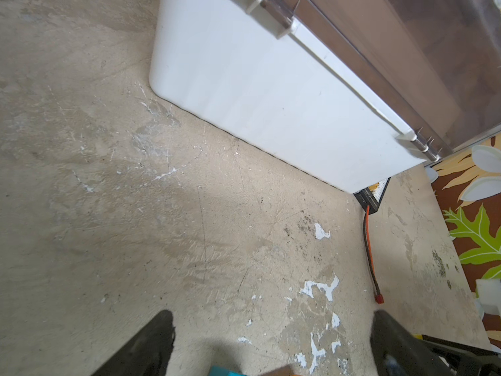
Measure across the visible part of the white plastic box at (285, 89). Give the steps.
Real size ≈ 30.2 cm
Opposite edges: (157, 24), (425, 160)
Size in pixels = √((425 - 157)² + (160 - 24)²) = 301 px
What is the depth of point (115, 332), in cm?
14.3
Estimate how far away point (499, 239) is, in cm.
60.1
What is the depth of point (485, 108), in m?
0.217
